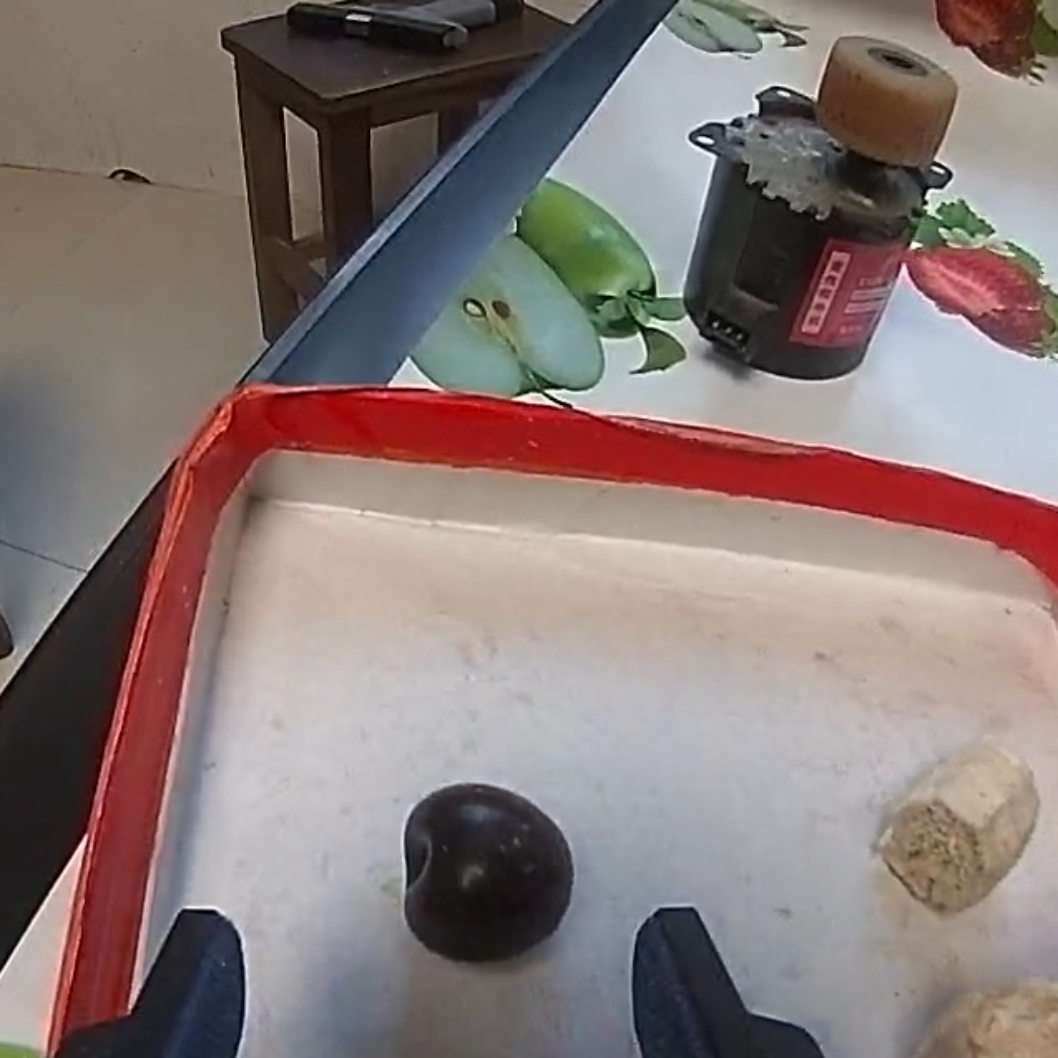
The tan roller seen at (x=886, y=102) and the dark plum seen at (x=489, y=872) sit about 20 centimetres from each other.
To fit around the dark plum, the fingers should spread 3 centimetres.
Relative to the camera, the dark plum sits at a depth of 15 centimetres.
